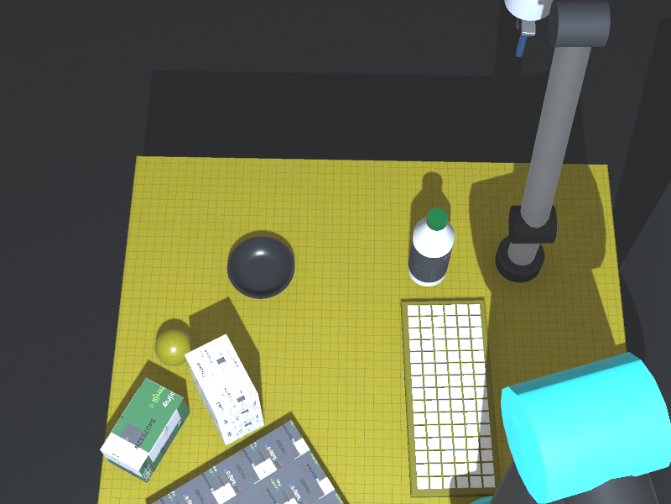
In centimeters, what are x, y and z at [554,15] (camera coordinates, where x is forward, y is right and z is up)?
(127.1, 26.0, 28.0)

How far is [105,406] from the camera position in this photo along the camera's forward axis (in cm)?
239.1

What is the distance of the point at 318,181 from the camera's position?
176.0 cm

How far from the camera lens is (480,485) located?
153.2cm

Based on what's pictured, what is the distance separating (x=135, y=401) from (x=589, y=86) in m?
1.68

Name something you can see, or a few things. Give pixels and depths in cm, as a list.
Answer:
- bottle [431, 249]: 156.5 cm
- ball [173, 346]: 157.8 cm

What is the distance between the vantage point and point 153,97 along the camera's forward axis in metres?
2.74

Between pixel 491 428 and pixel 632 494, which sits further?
pixel 491 428

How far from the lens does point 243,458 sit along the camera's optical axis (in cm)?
152.8

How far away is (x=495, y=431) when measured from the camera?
1568mm

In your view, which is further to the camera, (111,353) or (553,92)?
(111,353)

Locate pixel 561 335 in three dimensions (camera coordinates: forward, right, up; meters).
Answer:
(1.647, 0.348, -0.128)

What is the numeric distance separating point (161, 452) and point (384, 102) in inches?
55.82

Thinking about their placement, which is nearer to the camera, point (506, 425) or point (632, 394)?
point (632, 394)

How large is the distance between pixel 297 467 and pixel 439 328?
1.009 ft

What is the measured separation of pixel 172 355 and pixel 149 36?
1453 mm

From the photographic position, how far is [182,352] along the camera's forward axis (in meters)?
1.58

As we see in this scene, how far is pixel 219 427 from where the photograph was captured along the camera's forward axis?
148.8 cm
